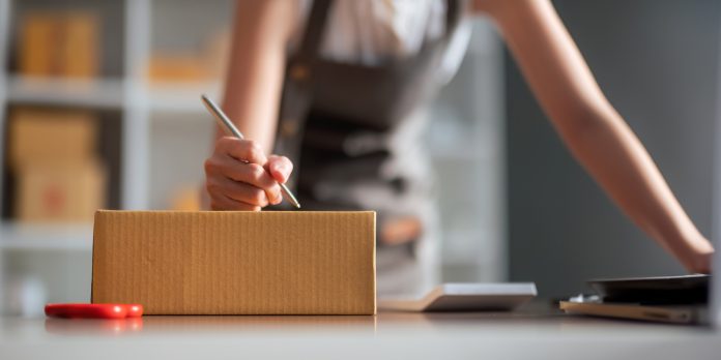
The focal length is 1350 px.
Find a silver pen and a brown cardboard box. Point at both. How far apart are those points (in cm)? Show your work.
Silver pen: pixel (238, 135), depth ~ 133.5 cm
Brown cardboard box: pixel (235, 261), depth ~ 118.2 cm
Difference across the image ~ 11.7 cm
Depth difference = 133.5 - 118.2 = 15.3 cm
Distance = sqrt(difference across the image**2 + depth difference**2) = sqrt(11.7**2 + 15.3**2) = 19.3 cm
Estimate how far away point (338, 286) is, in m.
1.187
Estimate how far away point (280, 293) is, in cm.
118.8
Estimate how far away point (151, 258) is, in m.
1.185
